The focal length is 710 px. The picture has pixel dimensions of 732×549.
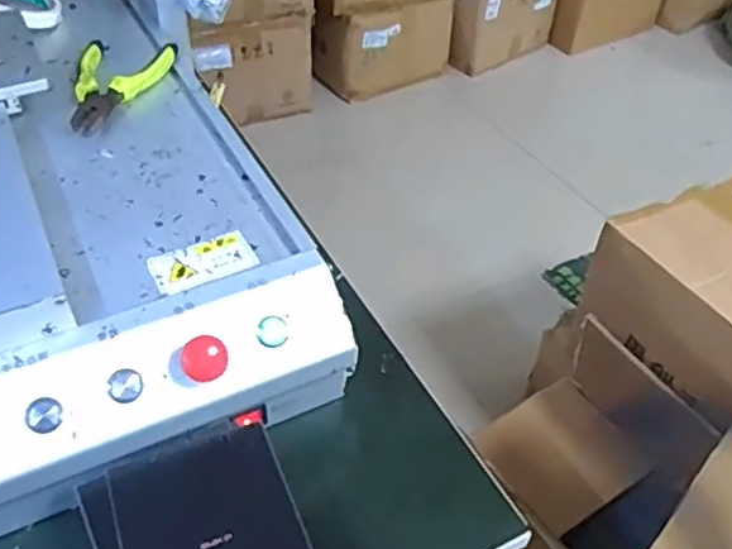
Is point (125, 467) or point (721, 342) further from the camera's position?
point (721, 342)

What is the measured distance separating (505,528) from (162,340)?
0.261 meters

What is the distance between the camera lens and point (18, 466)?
415 mm

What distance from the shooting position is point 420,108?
2278 millimetres

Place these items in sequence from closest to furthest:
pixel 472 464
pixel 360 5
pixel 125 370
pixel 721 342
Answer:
pixel 125 370 → pixel 472 464 → pixel 721 342 → pixel 360 5

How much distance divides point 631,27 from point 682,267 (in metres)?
1.989

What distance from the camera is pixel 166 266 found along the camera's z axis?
0.488m

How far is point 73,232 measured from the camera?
1.684 feet

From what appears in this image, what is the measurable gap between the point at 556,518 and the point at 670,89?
1.979 metres

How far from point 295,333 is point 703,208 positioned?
802 mm

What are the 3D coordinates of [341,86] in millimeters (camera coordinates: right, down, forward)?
(-82, -593, 2255)

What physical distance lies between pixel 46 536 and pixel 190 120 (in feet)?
1.153

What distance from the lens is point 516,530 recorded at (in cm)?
48.6

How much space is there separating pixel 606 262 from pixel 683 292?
0.414ft

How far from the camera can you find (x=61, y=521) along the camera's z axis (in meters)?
0.485

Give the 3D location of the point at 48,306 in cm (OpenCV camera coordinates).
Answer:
(-19.6, 2.0, 42.8)

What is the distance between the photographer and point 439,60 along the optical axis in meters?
2.385

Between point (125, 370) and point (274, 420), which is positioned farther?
point (274, 420)

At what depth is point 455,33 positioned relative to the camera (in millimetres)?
2352

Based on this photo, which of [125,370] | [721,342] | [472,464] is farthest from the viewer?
[721,342]

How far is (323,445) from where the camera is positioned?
1.759 feet

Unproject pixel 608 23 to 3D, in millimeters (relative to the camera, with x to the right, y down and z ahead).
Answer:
(856, -893, 2593)

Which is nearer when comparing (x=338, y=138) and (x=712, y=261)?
(x=712, y=261)
